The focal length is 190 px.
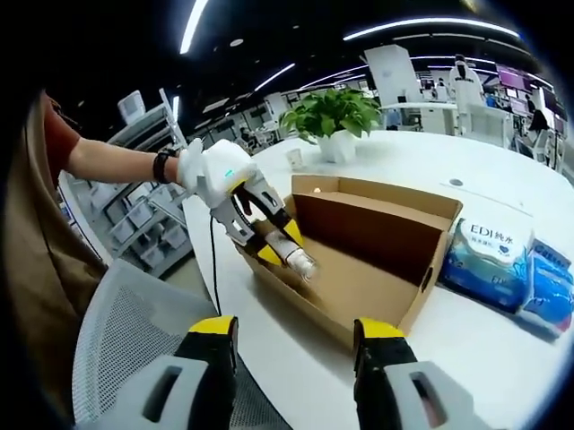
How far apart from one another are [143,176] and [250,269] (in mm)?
282

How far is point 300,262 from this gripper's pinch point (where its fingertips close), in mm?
106

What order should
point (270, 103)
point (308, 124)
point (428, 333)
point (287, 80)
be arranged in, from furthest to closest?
1. point (270, 103)
2. point (287, 80)
3. point (308, 124)
4. point (428, 333)

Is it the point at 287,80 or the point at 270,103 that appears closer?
the point at 287,80

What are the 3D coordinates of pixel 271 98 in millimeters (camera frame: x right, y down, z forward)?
(-775, -4254, 4933)

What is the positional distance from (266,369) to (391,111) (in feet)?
14.841

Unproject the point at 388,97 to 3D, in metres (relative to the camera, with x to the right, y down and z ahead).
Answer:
(2.486, -3.578, 3.663)

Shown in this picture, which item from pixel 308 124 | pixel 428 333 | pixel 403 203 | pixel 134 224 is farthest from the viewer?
pixel 134 224

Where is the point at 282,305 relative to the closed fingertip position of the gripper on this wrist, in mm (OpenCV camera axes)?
(-31, 62, 153)

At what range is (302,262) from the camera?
233mm

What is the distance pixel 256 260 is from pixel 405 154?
0.653 m

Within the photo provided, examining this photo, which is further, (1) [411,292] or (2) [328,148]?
(2) [328,148]

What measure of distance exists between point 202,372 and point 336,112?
0.714 meters

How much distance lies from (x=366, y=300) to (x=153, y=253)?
250.1 centimetres

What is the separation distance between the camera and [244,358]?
0.220 m

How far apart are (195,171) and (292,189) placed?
23.4 centimetres

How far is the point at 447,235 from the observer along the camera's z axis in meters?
0.169

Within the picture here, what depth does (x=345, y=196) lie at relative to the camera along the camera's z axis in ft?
1.348

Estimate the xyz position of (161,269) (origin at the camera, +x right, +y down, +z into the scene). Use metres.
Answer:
(-1.657, 0.474, 1.892)

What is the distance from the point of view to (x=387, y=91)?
11.724 feet

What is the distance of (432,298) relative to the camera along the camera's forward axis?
0.194 metres

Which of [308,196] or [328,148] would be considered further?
[328,148]

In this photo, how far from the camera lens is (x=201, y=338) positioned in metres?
0.077

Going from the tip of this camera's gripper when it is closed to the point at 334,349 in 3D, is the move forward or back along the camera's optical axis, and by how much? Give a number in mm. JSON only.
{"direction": "forward", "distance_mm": 70}

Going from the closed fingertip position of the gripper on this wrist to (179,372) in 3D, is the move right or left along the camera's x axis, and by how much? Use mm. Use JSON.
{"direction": "left", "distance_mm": 55}

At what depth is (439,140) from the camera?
61.9cm

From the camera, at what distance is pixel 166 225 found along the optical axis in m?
2.090
